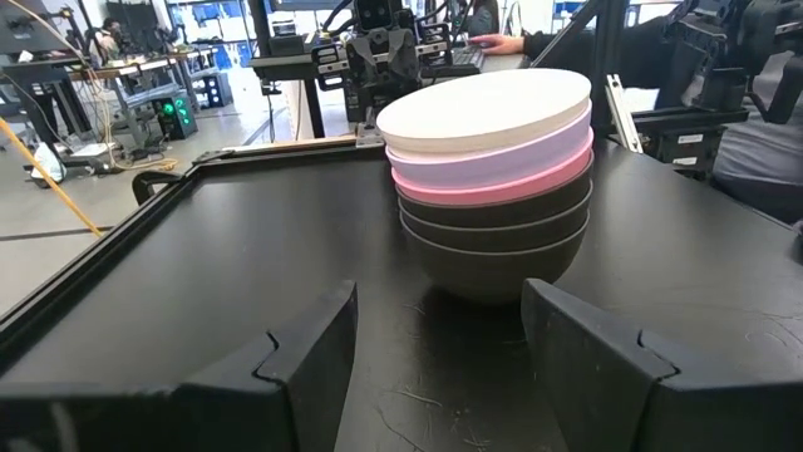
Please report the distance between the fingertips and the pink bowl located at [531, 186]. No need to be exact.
I'd put it at 6 in.
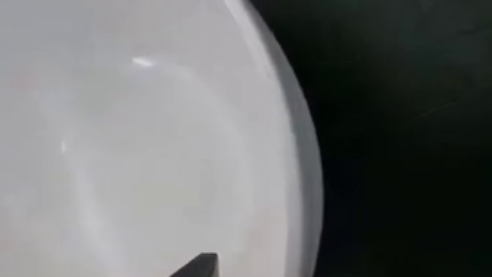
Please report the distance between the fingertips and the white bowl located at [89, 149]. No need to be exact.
I'd put it at 4 in.
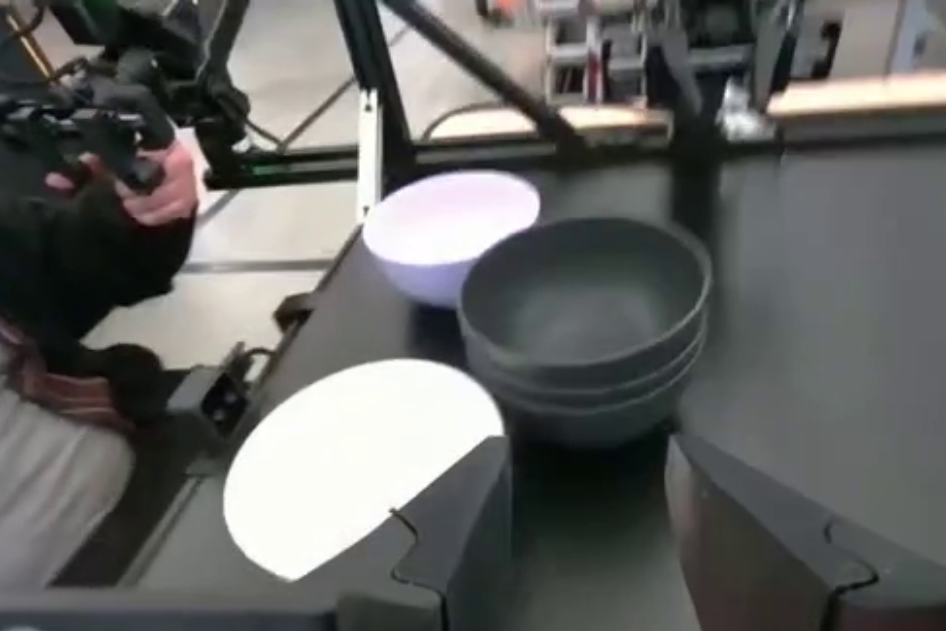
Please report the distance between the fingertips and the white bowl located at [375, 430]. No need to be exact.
I'd put it at 11 in.
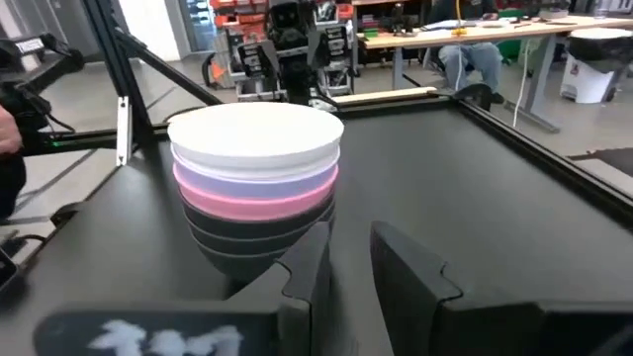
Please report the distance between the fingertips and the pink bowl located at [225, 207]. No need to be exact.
I'd put it at 6 in.
